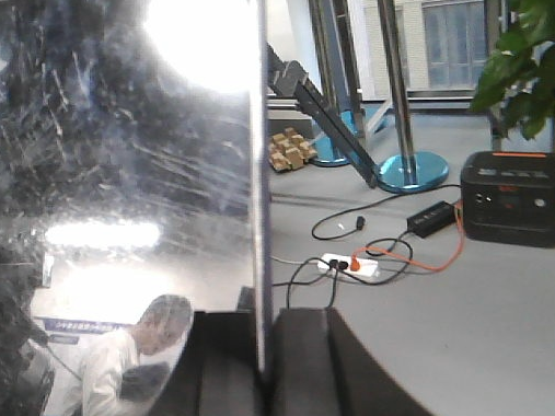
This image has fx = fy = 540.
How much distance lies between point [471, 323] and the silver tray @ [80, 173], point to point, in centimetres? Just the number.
121.6
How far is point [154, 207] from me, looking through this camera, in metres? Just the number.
0.170
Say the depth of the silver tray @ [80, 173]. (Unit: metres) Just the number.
0.176
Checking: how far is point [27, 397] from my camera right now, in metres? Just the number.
0.192
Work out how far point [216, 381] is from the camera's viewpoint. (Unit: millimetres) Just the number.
94
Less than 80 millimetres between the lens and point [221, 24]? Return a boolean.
False
